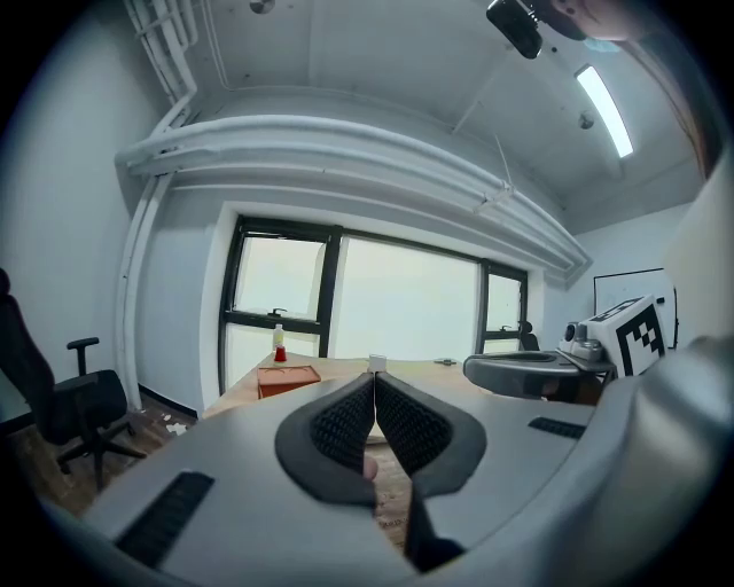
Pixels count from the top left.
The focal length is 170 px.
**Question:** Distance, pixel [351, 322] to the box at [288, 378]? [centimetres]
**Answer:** 91.6

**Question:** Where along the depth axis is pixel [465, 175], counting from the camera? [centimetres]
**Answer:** 90.3

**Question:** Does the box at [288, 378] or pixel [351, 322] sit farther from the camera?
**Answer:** pixel [351, 322]

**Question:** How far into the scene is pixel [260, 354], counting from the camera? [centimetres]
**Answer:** 131.3

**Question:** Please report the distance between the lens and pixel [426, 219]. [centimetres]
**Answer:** 135.6

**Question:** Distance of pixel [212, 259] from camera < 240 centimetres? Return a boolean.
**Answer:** true

